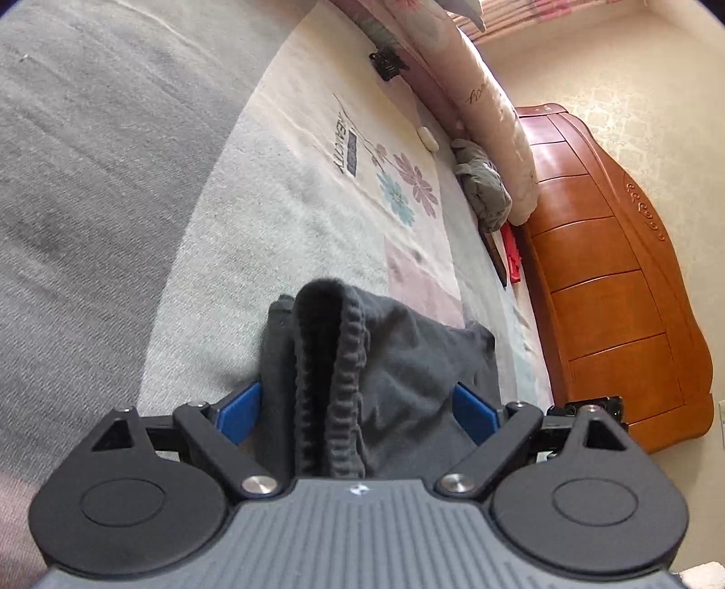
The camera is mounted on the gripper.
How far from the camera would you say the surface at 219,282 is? 15.3 centimetres or so.
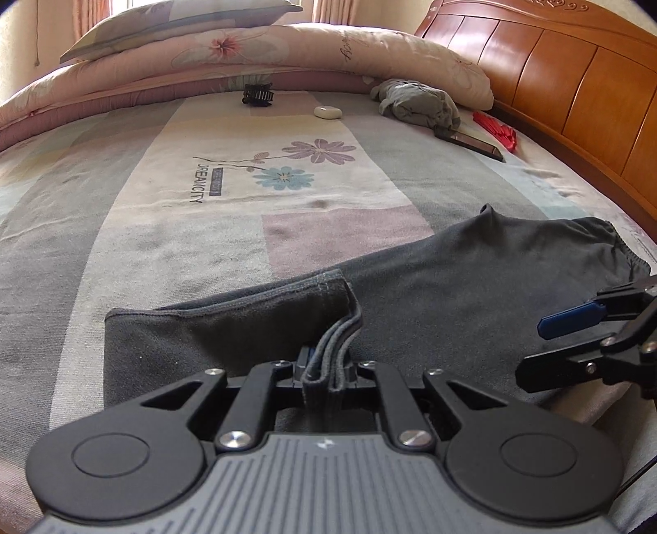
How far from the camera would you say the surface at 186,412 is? 6.7 centimetres or so.
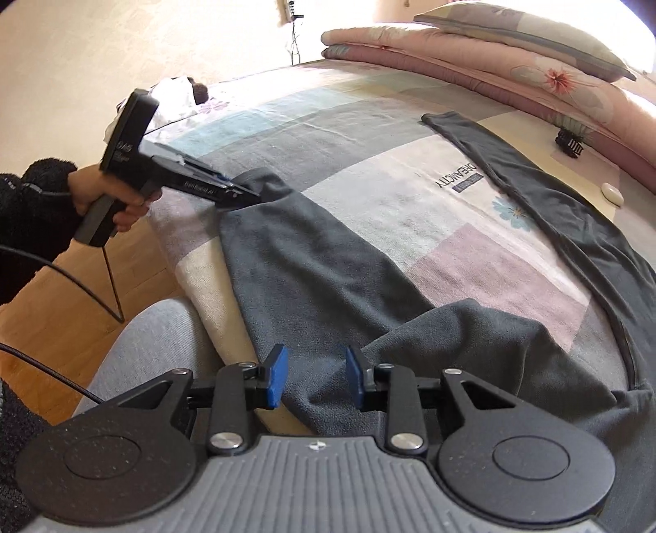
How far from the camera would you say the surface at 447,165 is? 39.7 centimetres or so.
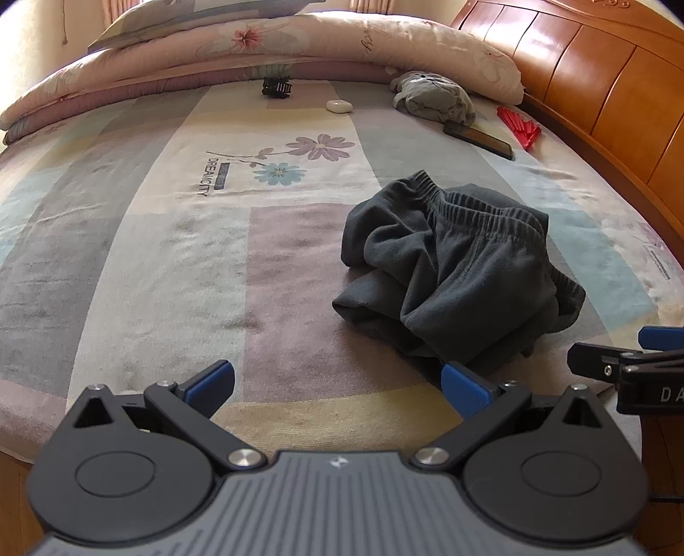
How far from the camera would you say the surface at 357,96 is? 68.7 centimetres or so.
